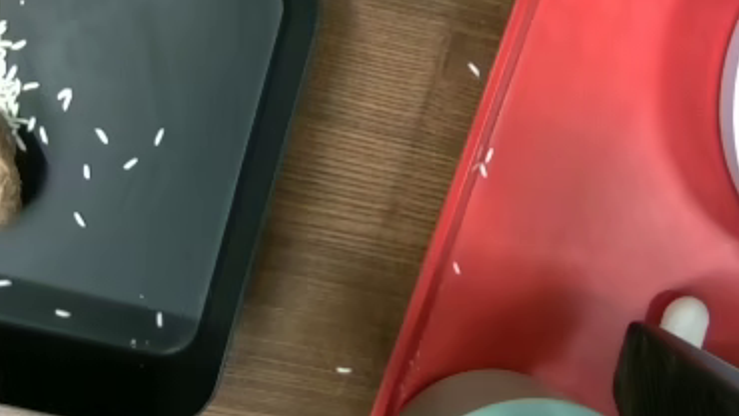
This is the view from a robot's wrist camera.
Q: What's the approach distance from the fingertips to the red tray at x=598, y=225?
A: 6.6 inches
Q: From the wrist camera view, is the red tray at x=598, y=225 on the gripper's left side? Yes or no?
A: no
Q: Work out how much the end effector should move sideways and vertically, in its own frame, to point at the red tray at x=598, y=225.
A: right 5.1 inches, then down 3.7 inches
